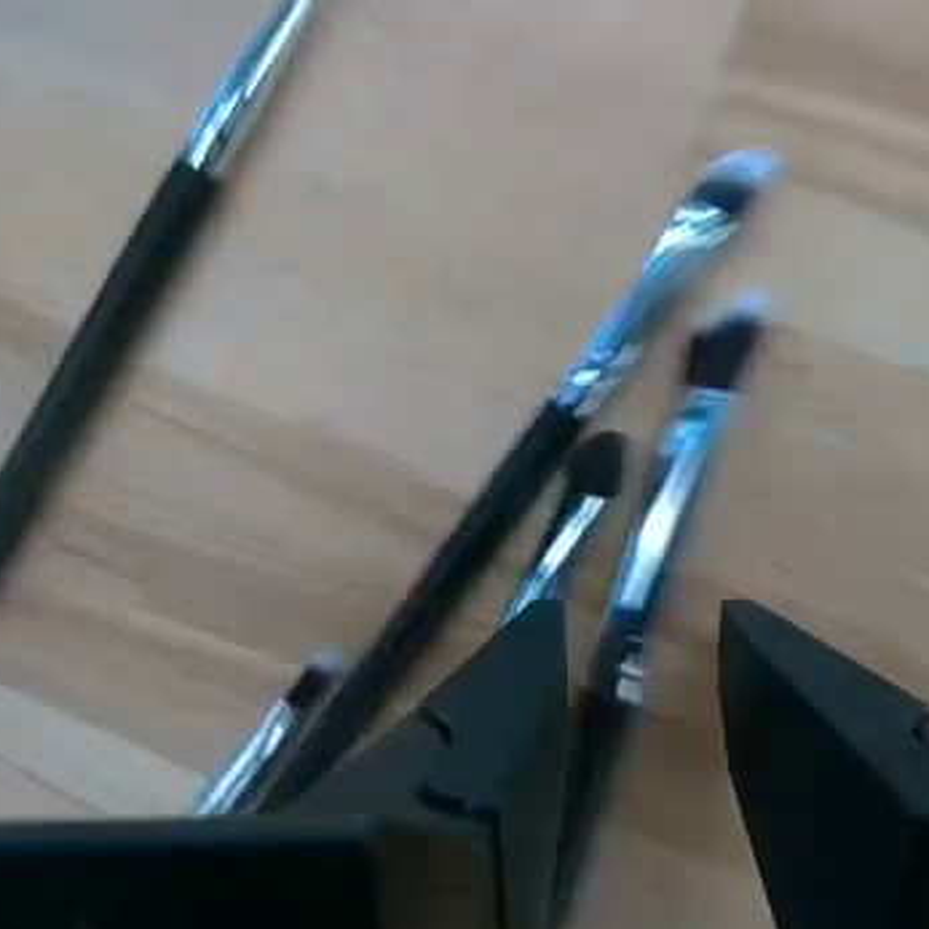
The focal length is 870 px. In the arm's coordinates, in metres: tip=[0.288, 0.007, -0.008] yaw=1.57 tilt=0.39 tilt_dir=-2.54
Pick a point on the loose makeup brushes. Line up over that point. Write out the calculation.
Loose makeup brushes: at (501, 523)
Going straight down, the gripper lands at: (662, 619)
Offset right in the image ≈ -0.021 m
Offset up in the image ≈ 0.012 m
Image right, in the arm's axes = (cos(yaw), sin(yaw)) = (cos(1.57), sin(1.57)) = (0.001, 1.000)
Image up, in the arm's axes = (-sin(yaw), cos(yaw)) = (-1.000, 0.001)
Move = offset right × image right + offset up × image up = -0.021 × (0.001, 1.000) + 0.012 × (-1.000, 0.001) = (-0.012, -0.021) m
Target = tip + move = (0.288, 0.007) + (-0.012, -0.021) = (0.276, -0.014) m
Length of the move = √((-0.012)² + (-0.021)²) = 0.024 m
Lined up already (within 0.02 m)? 0.024 ≥ 0.02, so no
